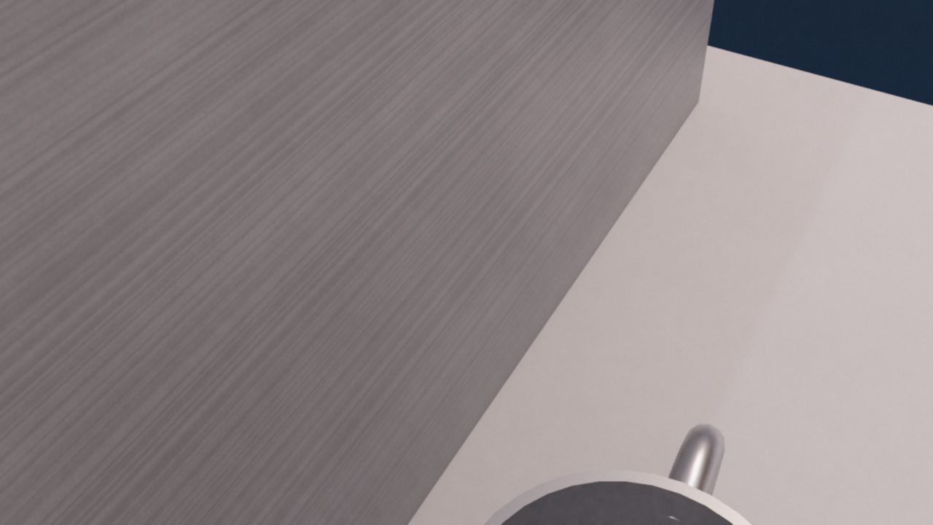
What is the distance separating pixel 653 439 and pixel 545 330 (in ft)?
0.199

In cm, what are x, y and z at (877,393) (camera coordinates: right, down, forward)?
(14.5, 4.6, 31.1)

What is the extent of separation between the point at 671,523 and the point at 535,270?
0.119 meters

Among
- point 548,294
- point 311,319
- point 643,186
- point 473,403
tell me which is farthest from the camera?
point 643,186

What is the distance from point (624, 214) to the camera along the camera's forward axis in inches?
15.11

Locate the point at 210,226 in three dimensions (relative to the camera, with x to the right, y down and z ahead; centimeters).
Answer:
(-4.5, -0.6, 15.5)

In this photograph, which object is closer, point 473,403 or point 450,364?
point 450,364

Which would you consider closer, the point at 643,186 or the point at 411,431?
the point at 411,431

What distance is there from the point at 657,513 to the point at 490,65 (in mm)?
118

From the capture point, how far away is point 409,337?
240 millimetres

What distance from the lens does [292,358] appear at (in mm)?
193

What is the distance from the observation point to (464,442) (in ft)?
1.006

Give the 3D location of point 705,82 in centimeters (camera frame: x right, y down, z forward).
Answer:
(12.1, -9.2, 45.0)

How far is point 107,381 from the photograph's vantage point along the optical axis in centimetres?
14.6

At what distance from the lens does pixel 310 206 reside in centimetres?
17.9

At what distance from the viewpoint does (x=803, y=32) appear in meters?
0.571

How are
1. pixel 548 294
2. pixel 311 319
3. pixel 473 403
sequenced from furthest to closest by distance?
pixel 548 294
pixel 473 403
pixel 311 319

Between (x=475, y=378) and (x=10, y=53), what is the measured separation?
20.4 cm

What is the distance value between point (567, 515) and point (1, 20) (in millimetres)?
161

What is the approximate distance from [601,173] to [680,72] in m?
0.082

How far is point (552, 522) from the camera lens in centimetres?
21.3

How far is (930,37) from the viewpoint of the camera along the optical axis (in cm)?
52.8

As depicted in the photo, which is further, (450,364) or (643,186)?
(643,186)
